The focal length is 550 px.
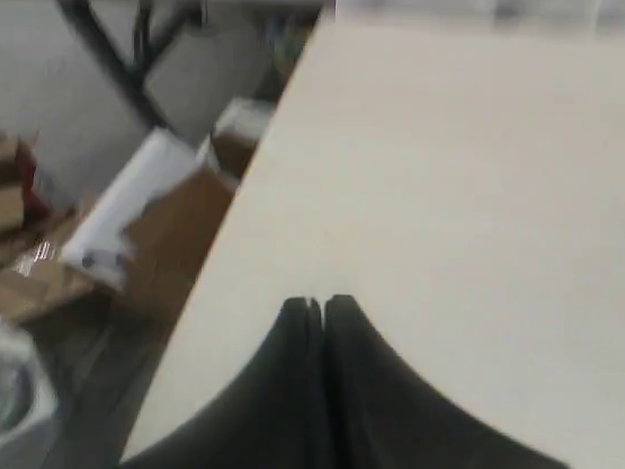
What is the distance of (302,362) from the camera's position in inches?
3.46

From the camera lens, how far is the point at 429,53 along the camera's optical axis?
54.2 cm

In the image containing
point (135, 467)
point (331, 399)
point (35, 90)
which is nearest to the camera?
point (135, 467)

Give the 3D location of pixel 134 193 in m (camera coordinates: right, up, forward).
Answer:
(-0.312, 0.073, 0.979)

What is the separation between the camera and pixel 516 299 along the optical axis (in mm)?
378

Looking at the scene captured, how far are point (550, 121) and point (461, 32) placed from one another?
0.14 m

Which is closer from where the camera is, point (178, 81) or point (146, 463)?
point (146, 463)

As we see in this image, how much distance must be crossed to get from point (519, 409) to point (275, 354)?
290 mm

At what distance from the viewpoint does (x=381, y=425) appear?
0.224ft

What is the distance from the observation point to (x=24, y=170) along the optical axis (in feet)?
4.08

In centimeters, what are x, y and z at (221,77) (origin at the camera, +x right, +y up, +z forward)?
(-31.3, 53.9, 189.0)

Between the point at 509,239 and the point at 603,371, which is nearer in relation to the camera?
the point at 603,371

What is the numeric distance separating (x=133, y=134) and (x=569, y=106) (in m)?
1.67

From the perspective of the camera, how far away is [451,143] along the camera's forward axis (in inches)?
18.43

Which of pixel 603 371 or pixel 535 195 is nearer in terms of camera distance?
pixel 603 371

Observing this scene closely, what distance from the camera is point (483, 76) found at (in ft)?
1.69

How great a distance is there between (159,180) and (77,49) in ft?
2.90

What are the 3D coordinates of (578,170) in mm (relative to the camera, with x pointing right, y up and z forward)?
(209, 50, 436)

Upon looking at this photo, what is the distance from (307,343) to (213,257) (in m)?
0.34

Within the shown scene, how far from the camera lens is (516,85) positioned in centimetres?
50.2

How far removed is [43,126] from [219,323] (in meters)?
1.46

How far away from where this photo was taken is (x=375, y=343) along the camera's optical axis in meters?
0.09

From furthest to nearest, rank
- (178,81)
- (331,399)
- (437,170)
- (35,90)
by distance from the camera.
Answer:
1. (178,81)
2. (35,90)
3. (437,170)
4. (331,399)
